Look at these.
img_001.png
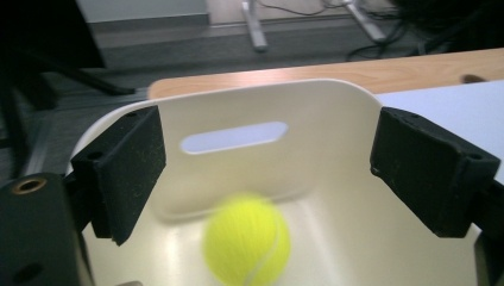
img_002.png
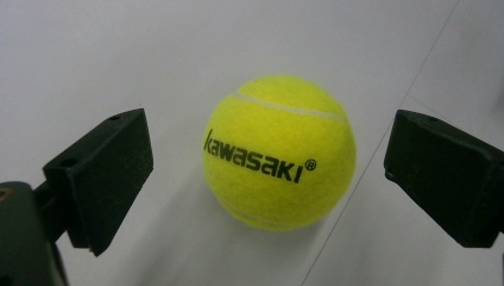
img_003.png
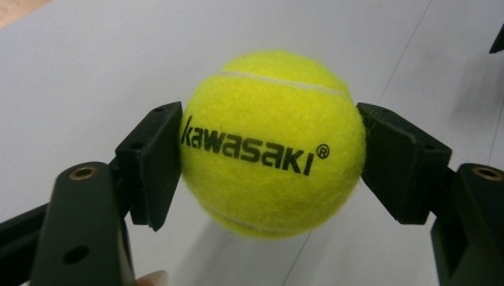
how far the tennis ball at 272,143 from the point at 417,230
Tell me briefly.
About 14.4 cm.
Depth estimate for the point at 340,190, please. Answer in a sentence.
I'd say 8.9 cm.
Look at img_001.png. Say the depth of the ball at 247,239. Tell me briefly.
21.0 cm from the camera.
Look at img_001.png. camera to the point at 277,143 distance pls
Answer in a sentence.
The camera is 22.1 cm from the point at 277,143.
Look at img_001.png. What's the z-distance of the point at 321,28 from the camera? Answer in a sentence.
It's about 174.4 cm away.
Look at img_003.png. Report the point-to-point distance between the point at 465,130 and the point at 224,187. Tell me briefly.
Looks like 22.1 cm.
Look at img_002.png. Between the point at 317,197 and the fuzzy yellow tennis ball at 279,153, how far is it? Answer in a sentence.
I'd say 2.2 cm.
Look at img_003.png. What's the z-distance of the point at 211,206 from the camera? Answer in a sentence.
The depth is 9.6 cm.
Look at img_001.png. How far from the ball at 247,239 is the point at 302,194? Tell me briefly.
Around 8.9 cm.
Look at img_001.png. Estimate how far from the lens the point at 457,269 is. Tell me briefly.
Looks like 13.8 cm.
